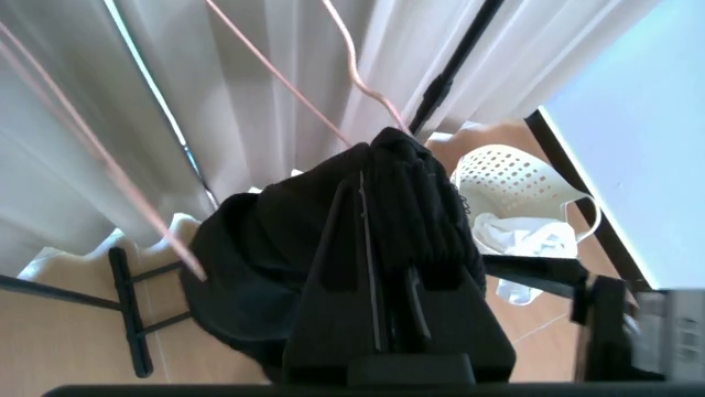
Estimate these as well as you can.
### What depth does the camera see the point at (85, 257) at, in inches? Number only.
44.5

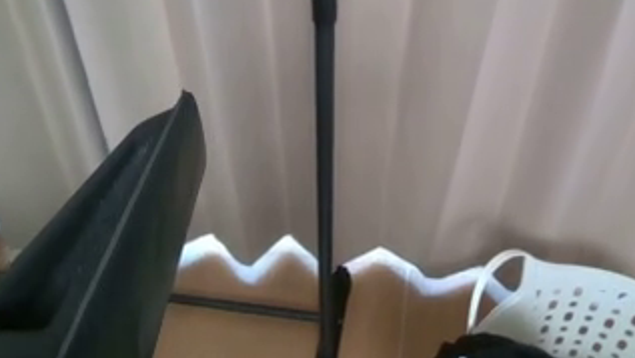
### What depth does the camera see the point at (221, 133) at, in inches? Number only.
43.6

